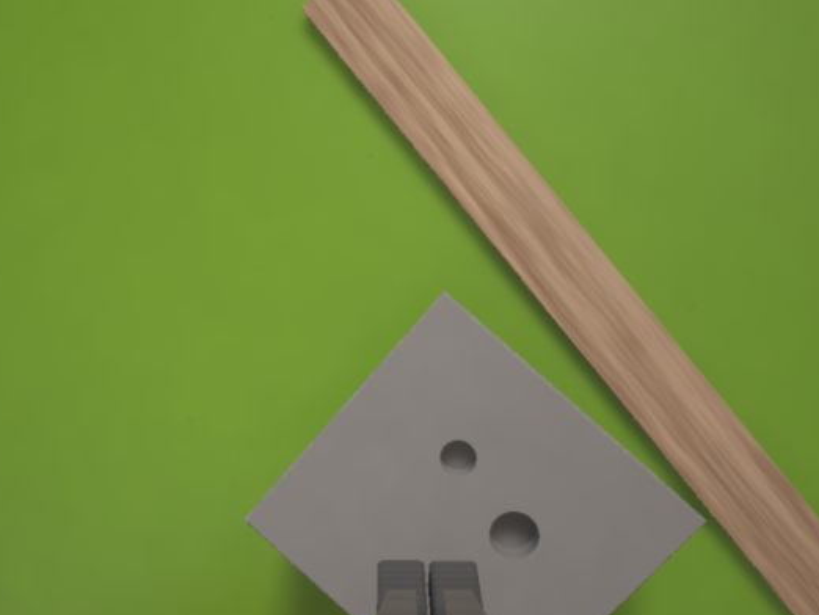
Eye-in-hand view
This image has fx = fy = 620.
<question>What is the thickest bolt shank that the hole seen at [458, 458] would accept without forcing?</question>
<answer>~9 mm</answer>
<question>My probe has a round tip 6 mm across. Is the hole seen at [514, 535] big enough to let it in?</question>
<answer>yes</answer>
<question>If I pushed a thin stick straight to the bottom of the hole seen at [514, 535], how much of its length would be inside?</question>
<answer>~6 mm</answer>
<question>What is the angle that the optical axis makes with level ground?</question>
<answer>~86°</answer>
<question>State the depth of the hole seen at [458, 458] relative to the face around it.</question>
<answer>~5 mm</answer>
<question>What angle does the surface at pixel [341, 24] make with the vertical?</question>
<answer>~90°</answer>
